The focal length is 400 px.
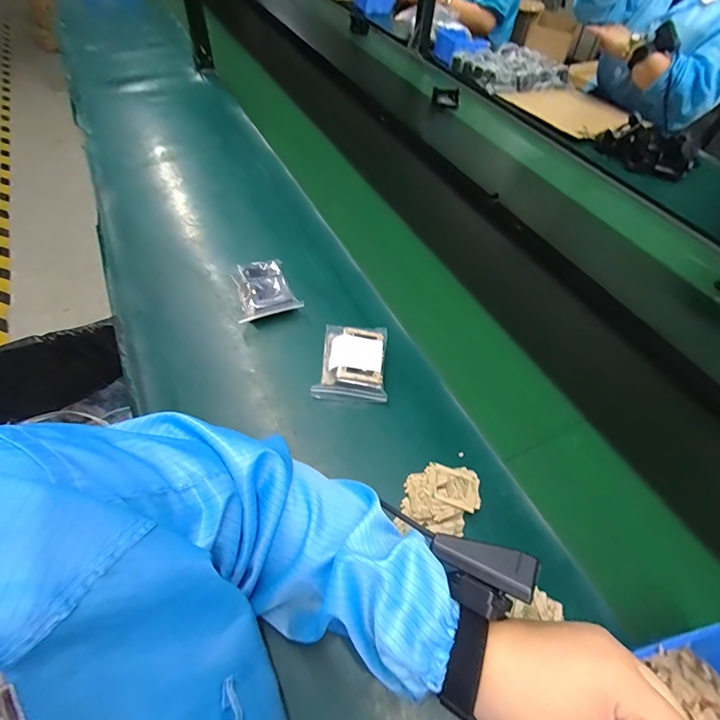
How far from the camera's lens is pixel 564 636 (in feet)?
0.765

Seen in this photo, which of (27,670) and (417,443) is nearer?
(27,670)

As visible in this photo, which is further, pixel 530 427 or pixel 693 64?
pixel 693 64

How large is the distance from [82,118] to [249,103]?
432 millimetres

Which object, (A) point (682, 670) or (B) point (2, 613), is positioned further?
(A) point (682, 670)

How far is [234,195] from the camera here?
76.1 centimetres

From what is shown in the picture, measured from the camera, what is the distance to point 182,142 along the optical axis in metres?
0.898

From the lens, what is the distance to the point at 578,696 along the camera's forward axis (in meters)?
0.213

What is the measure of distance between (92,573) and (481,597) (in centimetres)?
22.0

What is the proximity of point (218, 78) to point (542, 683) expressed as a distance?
1.282 meters

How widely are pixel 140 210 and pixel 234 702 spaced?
71.5 centimetres

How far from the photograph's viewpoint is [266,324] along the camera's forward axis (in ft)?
1.849

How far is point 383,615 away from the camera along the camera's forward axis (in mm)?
254

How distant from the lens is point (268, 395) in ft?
1.604

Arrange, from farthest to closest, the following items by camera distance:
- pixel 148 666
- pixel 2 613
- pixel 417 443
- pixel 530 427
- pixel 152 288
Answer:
pixel 530 427 → pixel 152 288 → pixel 417 443 → pixel 148 666 → pixel 2 613

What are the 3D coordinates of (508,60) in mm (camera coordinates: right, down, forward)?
(419, -844, 1116)

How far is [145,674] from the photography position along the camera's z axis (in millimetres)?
191

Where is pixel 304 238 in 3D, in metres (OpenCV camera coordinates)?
(-0.094, -0.206, 0.671)

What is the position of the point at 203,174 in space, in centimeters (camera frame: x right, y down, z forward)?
(-32.4, -38.5, 82.3)

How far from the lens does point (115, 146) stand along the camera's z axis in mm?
839

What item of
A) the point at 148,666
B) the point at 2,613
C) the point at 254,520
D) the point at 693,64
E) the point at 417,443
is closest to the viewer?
the point at 2,613

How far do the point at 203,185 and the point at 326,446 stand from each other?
61.9 centimetres

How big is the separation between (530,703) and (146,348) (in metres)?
0.519
